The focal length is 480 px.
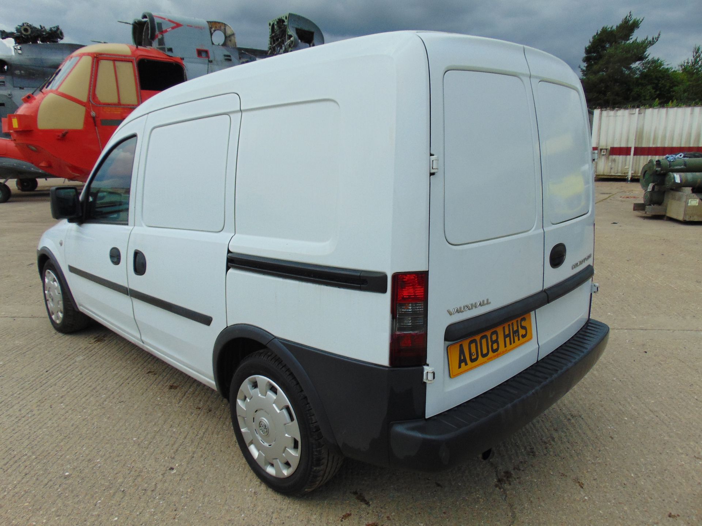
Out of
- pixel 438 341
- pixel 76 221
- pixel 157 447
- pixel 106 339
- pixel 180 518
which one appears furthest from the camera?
pixel 106 339

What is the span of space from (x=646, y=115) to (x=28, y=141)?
784 inches

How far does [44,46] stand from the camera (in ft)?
63.0

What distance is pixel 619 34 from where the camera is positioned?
49.2m

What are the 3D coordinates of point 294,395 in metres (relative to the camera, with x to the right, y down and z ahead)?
(-0.24, 0.56, 2.05)

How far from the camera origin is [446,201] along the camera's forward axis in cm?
179

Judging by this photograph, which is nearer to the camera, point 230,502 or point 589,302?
point 230,502

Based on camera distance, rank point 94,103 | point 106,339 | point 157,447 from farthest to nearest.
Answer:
point 94,103 > point 106,339 > point 157,447

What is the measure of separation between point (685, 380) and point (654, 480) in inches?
52.0

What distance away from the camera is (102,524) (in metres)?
2.13

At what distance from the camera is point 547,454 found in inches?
102

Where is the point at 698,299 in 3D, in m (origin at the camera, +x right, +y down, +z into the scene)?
(3.59, 0.38, 4.98)

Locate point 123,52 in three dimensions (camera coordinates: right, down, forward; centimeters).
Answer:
(-475, -441, 1005)

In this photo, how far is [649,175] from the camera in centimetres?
988

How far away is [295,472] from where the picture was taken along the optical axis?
7.09ft

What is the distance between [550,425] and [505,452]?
42 centimetres

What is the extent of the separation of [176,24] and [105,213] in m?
10.0

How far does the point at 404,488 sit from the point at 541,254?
1308 mm

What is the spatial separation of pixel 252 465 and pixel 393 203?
5.09 ft

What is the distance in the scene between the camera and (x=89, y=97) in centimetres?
967

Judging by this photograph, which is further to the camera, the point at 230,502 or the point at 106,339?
the point at 106,339

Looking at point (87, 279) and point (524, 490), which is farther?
point (87, 279)

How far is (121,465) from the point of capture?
2531 millimetres
